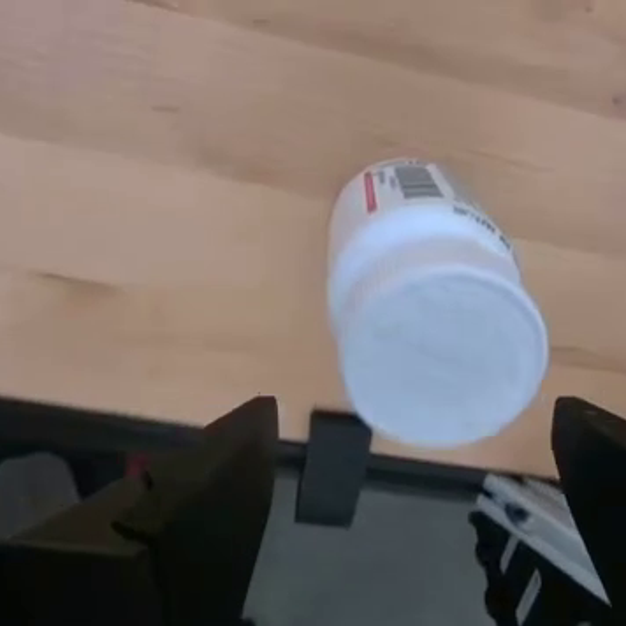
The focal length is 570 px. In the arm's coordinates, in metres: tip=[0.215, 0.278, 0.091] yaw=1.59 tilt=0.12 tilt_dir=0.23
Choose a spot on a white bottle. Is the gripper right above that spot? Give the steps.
White bottle: pixel (436, 322)
Going straight down, the gripper lands at: (422, 403)
Offset right in the image ≈ 0.002 m
Offset up in the image ≈ 0.017 m
Image right, in the arm's axes = (cos(yaw), sin(yaw)) = (cos(1.59), sin(1.59)) = (-0.019, 1.000)
Image up, in the arm's axes = (-sin(yaw), cos(yaw)) = (-1.000, -0.019)
Move = offset right · image right + offset up · image up = 0.002 · (-0.019, 1.000) + 0.017 · (-1.000, -0.019) = (-0.017, 0.002) m
Target = tip + move = (0.215, 0.278) + (-0.017, 0.002) = (0.198, 0.280) m
Length of the move = √((-0.017)² + 0.002²) = 0.017 m
Lined up (within 0.02 m)? 0.017 < 0.02, so yes
